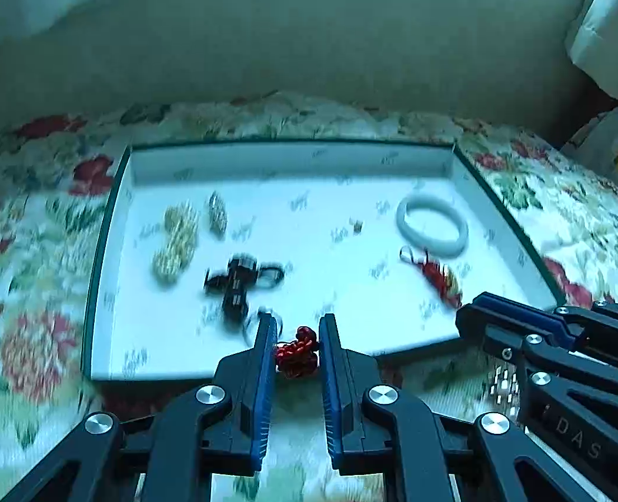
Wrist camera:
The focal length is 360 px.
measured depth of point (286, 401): 19.8 centimetres
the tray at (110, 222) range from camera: 22.9 centimetres
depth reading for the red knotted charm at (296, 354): 11.9 centimetres
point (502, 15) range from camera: 48.4 centimetres
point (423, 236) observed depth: 29.2 centimetres
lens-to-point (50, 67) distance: 37.4 centimetres
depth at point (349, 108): 46.3 centimetres
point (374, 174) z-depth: 35.6 centimetres
